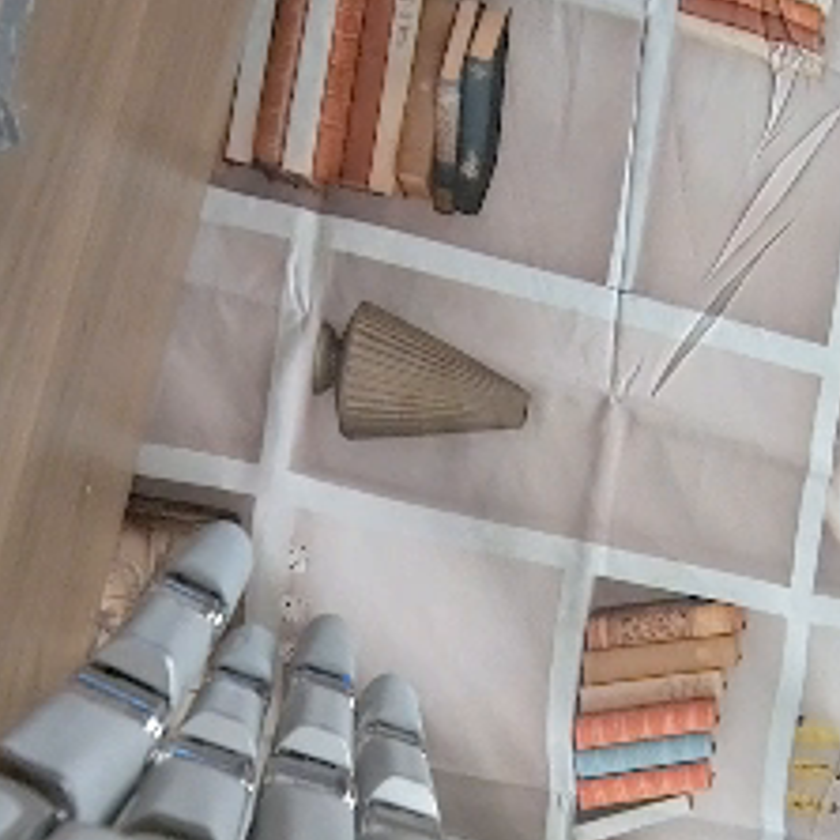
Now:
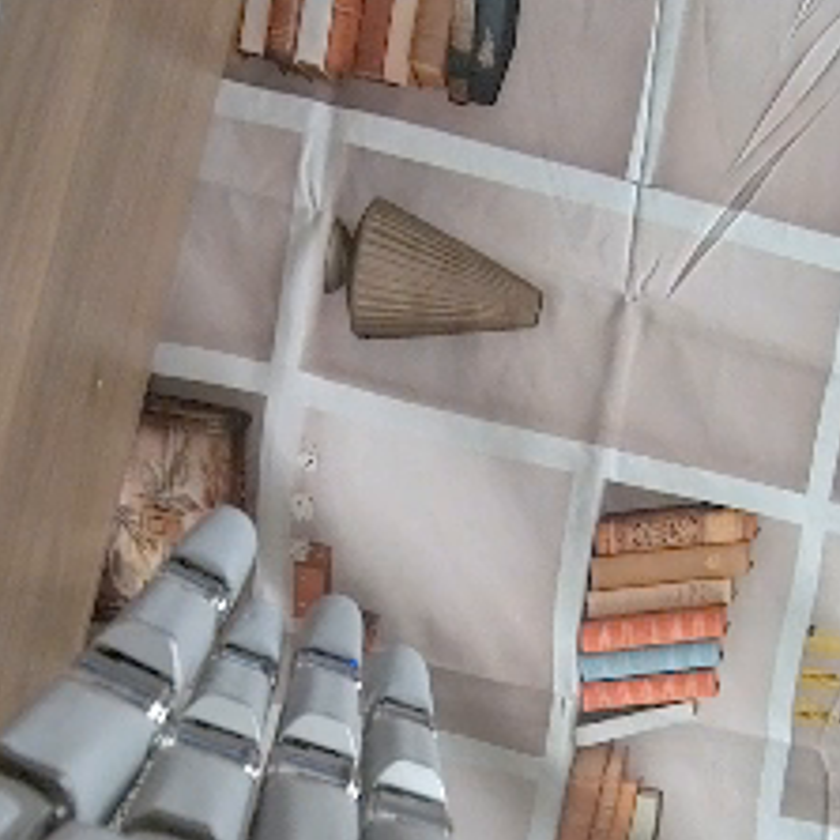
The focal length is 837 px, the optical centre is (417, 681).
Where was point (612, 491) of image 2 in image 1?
[601, 586]
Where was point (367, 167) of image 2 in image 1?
[354, 272]
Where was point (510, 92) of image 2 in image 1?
[493, 203]
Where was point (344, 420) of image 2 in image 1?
[333, 519]
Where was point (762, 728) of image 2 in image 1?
[757, 820]
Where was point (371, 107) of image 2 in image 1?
[357, 215]
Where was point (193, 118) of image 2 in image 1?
[182, 224]
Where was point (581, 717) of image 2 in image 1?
[579, 815]
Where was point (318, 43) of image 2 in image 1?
[304, 154]
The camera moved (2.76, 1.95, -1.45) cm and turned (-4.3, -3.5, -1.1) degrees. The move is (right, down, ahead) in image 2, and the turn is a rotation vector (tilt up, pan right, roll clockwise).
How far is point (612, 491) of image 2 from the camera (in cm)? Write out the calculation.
Same point in image 1: (601, 586)
Lens distortion: small, but non-square pixels can throw off triangulation
Depth by eye ≈ 54.0 cm
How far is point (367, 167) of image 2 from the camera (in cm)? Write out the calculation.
Same point in image 1: (354, 272)
Lens distortion: small, but non-square pixels can throw off triangulation
Depth by eye ≈ 50.5 cm
